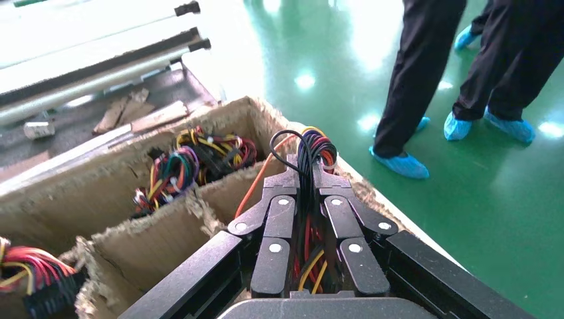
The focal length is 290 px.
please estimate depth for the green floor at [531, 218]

3.9 ft

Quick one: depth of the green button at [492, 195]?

I can't tell, because I don't see any green button.

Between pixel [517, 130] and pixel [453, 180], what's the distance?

1.6 ft

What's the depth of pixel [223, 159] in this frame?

0.9 ft

